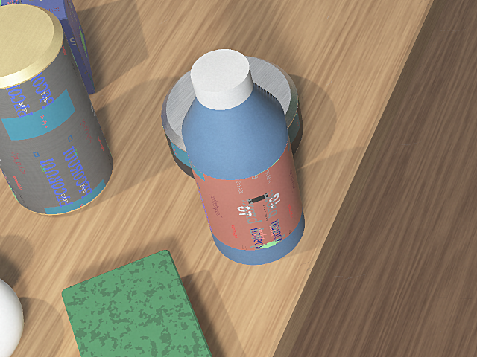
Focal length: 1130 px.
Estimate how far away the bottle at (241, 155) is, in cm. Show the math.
Physical size ≈ 5.4 cm
Edge pixels: (191, 166), (290, 146)
Size in the image = sqrt((290 - 191)^2 + (166 - 146)^2) = 101 px
Distance from the camera = focal length * physical size / size in the image = 1130 * 5.4 / 101 = 60.4 cm
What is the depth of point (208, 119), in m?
0.575
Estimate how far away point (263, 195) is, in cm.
60.5
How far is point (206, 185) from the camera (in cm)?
60.6
